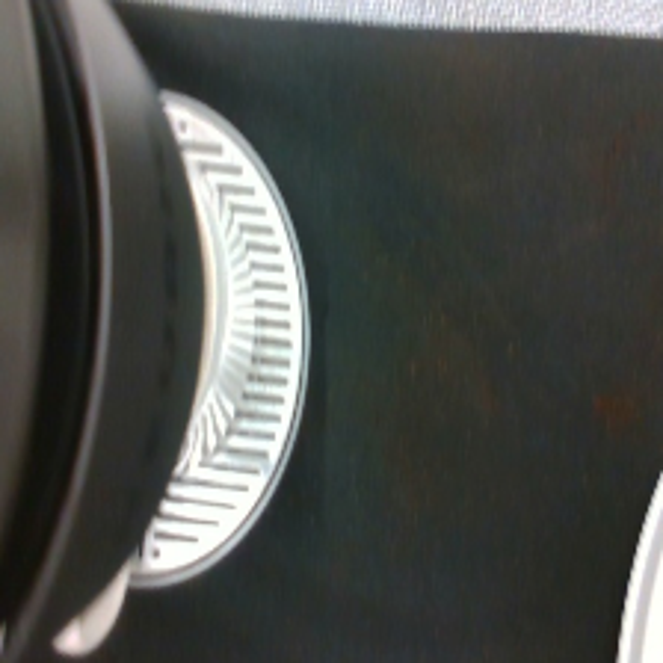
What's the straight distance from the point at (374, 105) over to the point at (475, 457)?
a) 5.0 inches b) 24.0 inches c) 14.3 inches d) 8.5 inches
a
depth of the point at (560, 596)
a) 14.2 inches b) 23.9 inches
a
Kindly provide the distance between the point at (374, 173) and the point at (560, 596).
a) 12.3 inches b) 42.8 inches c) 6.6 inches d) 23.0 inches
c
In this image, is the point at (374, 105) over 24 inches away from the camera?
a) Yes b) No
b
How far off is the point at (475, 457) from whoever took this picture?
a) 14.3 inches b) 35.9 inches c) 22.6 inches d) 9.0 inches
a
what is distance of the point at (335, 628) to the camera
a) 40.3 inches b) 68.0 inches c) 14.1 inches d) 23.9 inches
c
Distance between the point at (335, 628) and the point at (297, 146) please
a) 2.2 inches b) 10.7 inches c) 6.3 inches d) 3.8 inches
c
